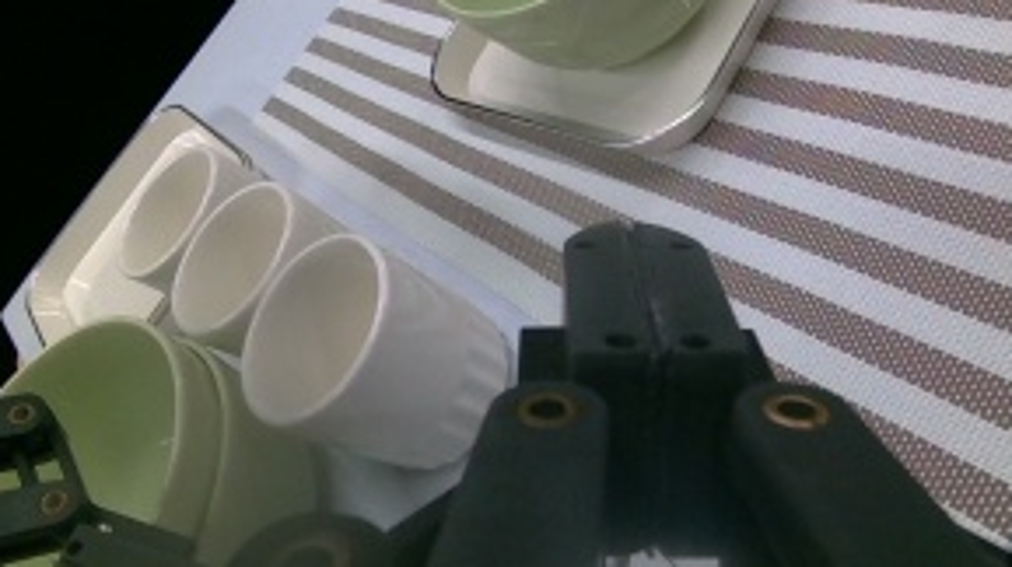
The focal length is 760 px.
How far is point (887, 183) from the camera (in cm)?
22.5
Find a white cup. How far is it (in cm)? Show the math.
Pixel: (376, 355)
Opposite edges: (325, 446), (421, 275)
Apparent size = sqrt((421 - 325)^2 + (446 - 275)^2) = 196 px
Real size ≈ 5.7 cm
Depth = focal length * real size / apparent size = 760 * 5.7 / 196 = 22.1 cm
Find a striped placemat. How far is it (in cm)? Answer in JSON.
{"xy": [982, 187], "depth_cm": 21.0}
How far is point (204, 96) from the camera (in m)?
0.51
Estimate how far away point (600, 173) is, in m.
0.29
